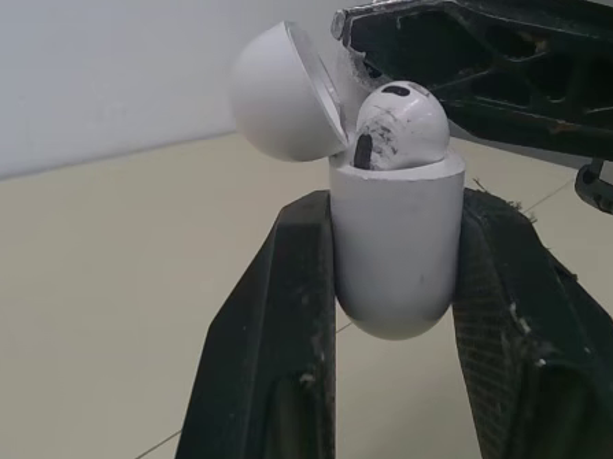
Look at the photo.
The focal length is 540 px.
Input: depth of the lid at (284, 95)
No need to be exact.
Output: The camera is 3 in from the lid at (284, 95).
